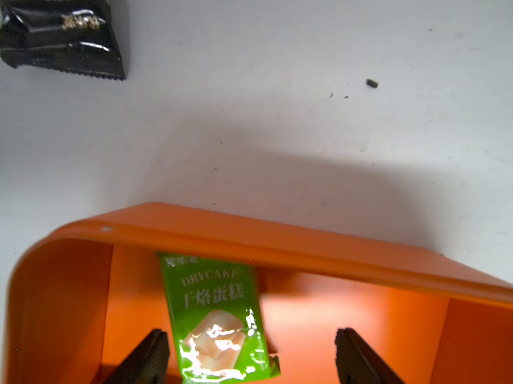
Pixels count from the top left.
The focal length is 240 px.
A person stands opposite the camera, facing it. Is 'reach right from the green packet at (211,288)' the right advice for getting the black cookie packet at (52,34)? Yes
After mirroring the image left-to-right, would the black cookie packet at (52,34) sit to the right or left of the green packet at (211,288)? Right
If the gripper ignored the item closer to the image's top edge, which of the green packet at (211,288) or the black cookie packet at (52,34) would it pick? The green packet
